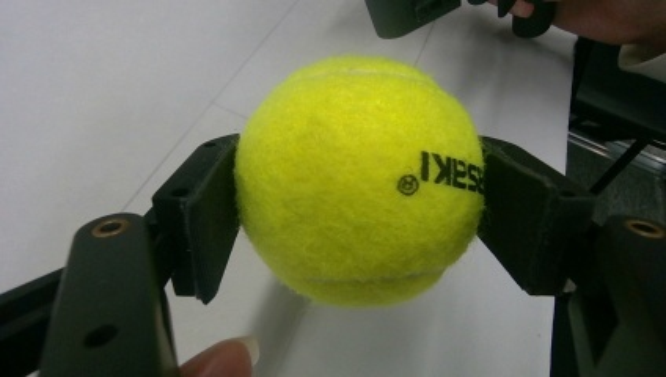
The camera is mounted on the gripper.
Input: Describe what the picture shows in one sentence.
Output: A black gripper holds a yellow-green tennis ball with dark lettering above a white surface, with parts of a person's hands visible at the edges.
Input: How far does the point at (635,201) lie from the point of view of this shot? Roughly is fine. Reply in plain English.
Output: From the lens, the point at (635,201) is about 41 inches away.
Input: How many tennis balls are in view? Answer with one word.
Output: One
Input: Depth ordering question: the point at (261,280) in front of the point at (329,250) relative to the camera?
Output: Nope
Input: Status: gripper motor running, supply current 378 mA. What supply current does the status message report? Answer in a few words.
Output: 378 mA
